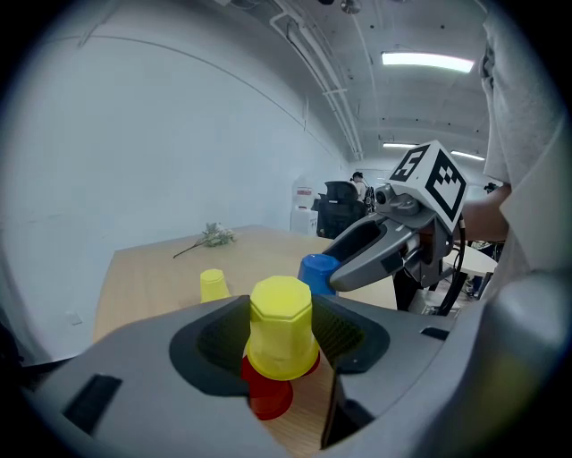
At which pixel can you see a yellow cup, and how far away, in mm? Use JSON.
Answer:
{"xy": [282, 322], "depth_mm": 78}

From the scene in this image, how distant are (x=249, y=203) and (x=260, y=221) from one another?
0.782 ft

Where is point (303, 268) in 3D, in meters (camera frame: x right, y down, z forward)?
(0.022, 0.045, 0.148)

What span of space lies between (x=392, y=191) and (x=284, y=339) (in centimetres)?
18.5

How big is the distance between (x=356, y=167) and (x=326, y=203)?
188.70 inches

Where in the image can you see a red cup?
(269, 397)

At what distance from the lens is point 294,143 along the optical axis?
5.497 feet

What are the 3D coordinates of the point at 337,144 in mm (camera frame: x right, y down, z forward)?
(1501, -2391, 3291)

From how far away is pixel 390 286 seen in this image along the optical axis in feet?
1.078

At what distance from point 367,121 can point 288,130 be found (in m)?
3.679

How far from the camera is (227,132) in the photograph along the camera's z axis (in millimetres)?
906

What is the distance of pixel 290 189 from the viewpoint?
5.822ft

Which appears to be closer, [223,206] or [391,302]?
[391,302]

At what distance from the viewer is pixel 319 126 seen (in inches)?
88.28

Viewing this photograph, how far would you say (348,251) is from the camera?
18.5cm

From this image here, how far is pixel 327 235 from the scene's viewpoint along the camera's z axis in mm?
1389

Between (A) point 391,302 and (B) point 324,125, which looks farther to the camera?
(B) point 324,125

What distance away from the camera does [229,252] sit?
1.795 feet
